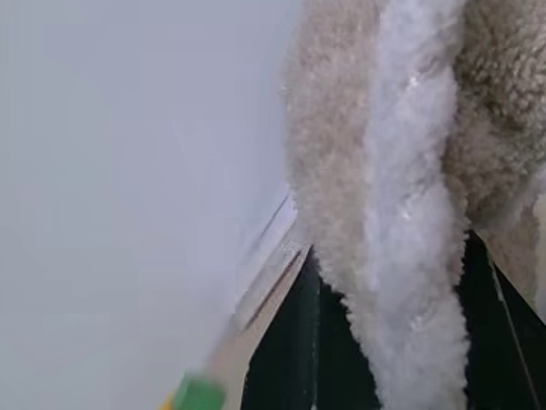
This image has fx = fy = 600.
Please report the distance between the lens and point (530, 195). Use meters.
0.078 m
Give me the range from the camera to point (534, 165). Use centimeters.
7.5 cm
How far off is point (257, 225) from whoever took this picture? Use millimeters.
692 mm
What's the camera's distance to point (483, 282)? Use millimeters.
69 mm
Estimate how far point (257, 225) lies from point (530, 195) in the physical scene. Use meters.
0.617 m
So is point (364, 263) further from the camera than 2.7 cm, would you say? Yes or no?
yes
